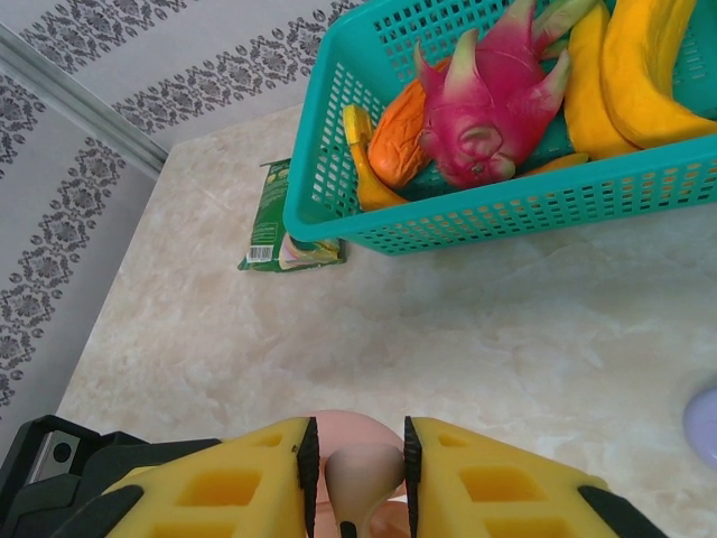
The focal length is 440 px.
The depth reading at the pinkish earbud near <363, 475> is 92 millimeters.
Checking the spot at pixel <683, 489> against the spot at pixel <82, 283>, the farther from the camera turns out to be the spot at pixel <82, 283>.
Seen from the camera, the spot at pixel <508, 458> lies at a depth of 71 millimeters.
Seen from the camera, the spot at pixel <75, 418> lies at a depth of 552 millimeters.
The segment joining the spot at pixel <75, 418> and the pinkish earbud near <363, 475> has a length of 600 millimeters.
